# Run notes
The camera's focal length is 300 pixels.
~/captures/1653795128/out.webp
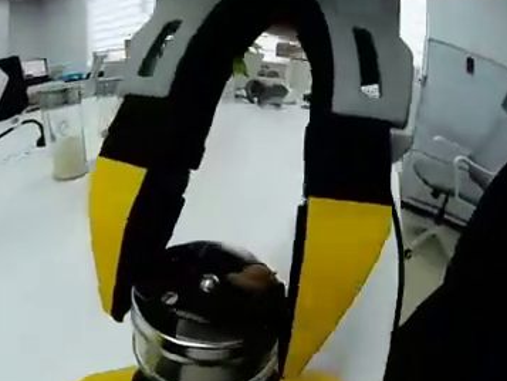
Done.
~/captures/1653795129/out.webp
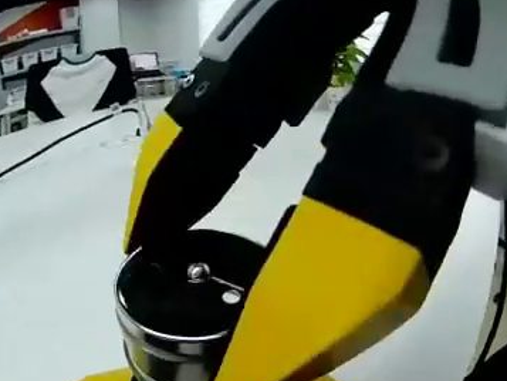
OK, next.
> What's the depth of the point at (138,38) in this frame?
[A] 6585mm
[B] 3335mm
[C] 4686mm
C
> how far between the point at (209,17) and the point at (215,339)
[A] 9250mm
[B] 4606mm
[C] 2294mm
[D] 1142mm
B
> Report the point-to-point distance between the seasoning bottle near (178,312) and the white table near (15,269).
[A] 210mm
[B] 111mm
A
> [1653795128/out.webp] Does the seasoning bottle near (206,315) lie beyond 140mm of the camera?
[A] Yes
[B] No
B
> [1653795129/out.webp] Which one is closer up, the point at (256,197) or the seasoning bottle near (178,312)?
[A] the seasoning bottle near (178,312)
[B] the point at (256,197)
A
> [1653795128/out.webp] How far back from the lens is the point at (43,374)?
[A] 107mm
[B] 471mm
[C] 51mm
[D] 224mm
A
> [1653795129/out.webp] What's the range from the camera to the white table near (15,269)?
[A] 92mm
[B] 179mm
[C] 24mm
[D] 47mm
B
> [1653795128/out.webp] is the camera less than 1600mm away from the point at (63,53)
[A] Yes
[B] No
B
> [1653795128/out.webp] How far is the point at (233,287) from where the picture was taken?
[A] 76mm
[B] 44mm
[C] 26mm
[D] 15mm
A
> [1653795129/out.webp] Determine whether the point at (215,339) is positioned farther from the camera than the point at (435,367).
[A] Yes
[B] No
B
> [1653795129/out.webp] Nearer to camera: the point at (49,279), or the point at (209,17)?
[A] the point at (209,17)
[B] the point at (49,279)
B
